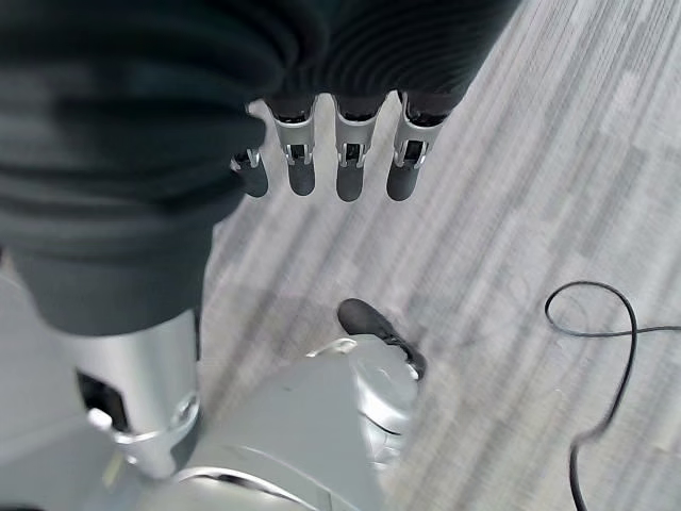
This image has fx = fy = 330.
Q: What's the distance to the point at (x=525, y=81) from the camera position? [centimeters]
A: 62.4 cm
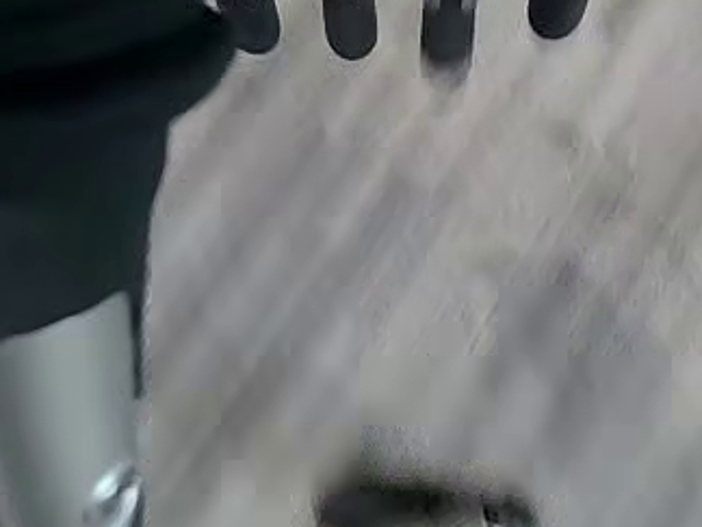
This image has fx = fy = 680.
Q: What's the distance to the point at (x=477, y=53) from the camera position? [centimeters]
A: 60.0 cm
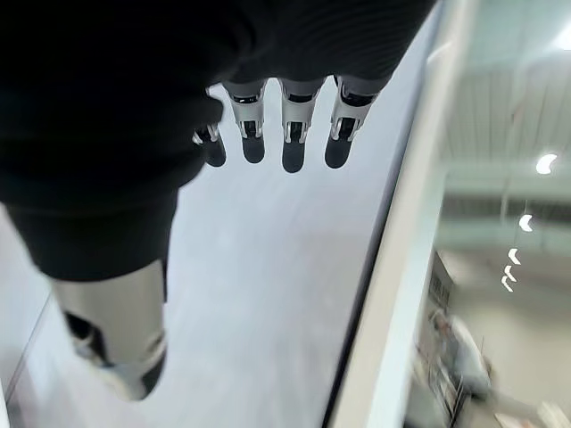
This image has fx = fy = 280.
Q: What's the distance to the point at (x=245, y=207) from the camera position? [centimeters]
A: 41.2 cm
